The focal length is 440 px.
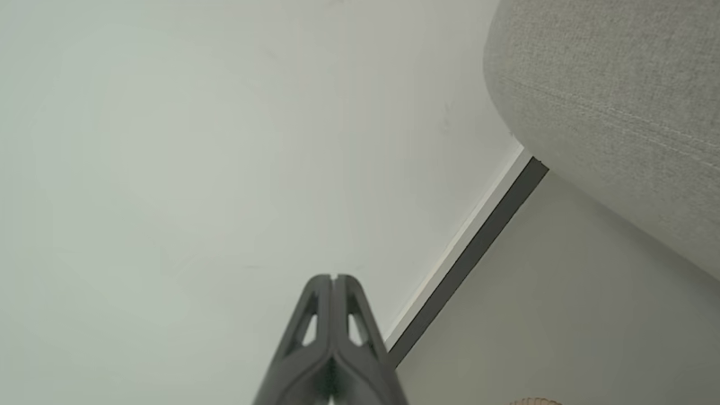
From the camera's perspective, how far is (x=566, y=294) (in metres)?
0.622

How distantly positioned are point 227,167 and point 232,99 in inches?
3.97

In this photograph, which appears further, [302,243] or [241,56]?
[302,243]

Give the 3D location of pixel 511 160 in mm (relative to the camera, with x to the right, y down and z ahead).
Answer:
(244, -67, 739)

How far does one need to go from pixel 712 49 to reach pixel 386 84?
1.580 ft

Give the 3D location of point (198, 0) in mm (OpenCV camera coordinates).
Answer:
(-204, -254, 573)

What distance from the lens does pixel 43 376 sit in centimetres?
75.7

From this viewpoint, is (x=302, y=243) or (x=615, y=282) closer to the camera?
(x=615, y=282)

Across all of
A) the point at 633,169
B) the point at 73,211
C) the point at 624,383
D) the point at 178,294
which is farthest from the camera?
the point at 178,294

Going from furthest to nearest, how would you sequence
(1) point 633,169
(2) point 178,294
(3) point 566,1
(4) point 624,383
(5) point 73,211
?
(2) point 178,294, (5) point 73,211, (4) point 624,383, (3) point 566,1, (1) point 633,169

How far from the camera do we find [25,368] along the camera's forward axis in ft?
2.441

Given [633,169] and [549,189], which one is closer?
[633,169]

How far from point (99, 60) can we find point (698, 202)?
25.63 inches

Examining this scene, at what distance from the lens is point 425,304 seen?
2.698 ft

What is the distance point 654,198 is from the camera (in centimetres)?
24.9

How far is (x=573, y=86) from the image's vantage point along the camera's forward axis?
0.954 ft

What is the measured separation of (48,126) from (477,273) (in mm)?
723

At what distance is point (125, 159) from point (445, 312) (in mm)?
614

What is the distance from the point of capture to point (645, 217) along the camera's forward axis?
280 millimetres

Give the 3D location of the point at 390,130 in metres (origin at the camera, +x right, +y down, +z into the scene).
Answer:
(0.045, -0.107, 0.685)

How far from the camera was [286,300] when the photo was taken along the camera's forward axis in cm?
77.8

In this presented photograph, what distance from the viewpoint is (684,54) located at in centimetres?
21.3

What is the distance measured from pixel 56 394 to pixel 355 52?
0.839 metres
